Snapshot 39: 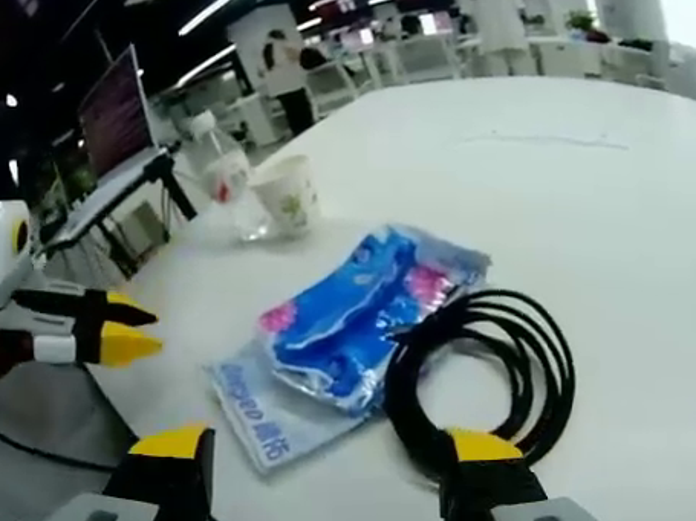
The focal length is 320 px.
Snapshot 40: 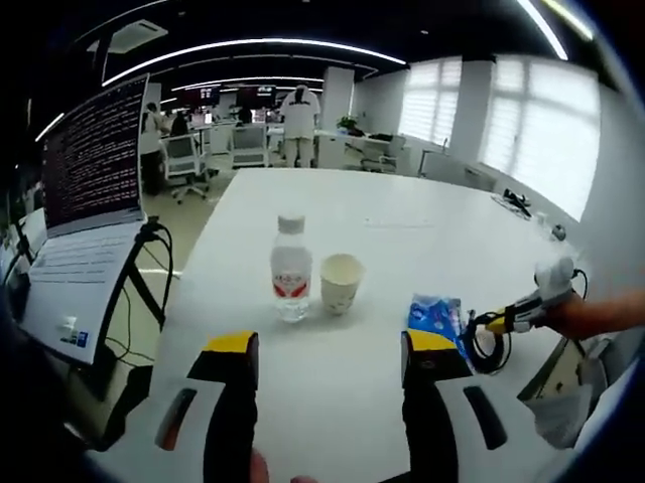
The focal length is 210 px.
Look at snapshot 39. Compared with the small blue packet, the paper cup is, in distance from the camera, farther.
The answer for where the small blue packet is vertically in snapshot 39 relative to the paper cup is down.
